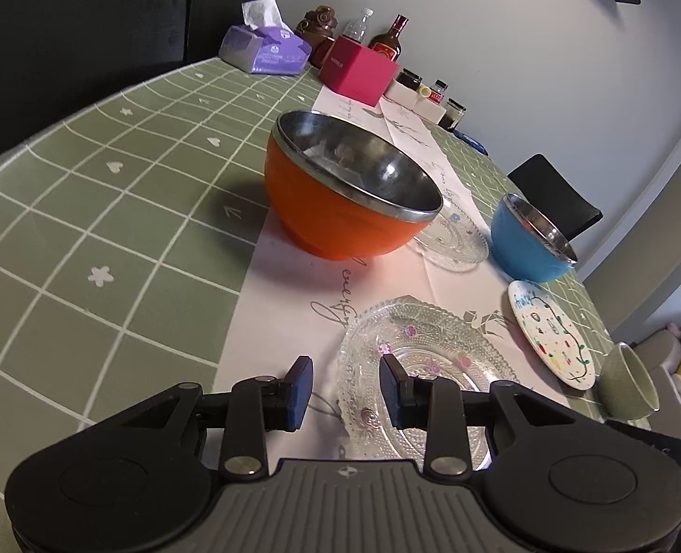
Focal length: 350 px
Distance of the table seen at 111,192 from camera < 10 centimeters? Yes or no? no
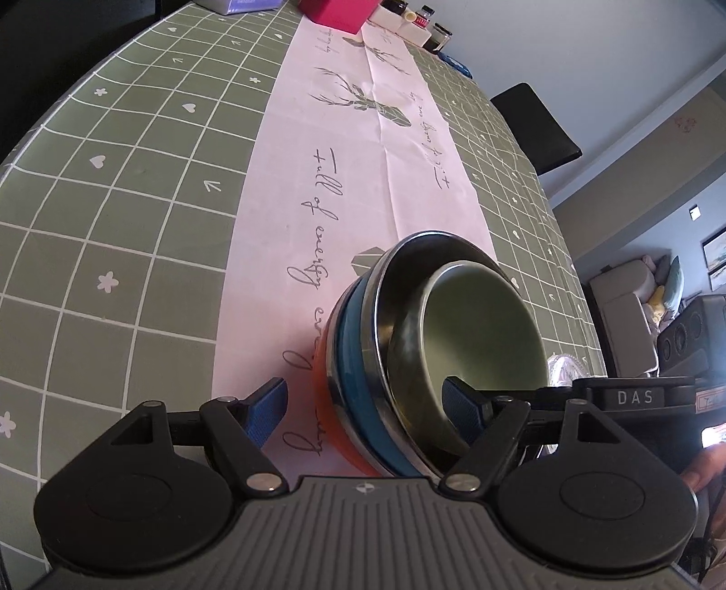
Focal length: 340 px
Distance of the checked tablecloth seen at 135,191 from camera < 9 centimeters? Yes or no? no
